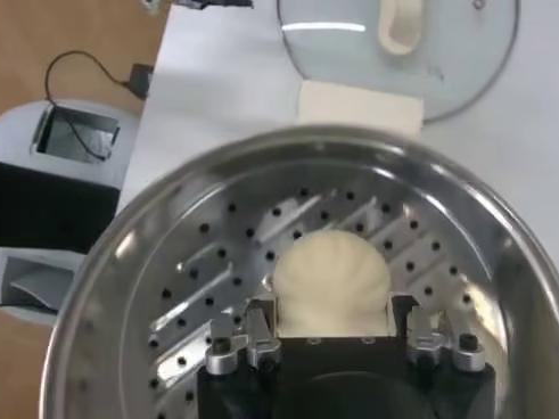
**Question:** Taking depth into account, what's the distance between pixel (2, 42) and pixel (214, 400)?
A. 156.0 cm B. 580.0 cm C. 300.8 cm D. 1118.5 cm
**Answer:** A.

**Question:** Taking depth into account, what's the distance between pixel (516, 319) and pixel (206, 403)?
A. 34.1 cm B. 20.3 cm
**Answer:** B.

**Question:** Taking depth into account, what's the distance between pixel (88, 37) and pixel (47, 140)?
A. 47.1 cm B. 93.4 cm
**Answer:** A.

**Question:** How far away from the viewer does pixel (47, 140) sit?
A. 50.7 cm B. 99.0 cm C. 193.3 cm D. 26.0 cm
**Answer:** B.

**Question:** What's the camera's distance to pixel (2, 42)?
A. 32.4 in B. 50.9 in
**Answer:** B.

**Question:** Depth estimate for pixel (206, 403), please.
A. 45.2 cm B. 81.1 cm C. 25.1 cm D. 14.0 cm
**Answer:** D.

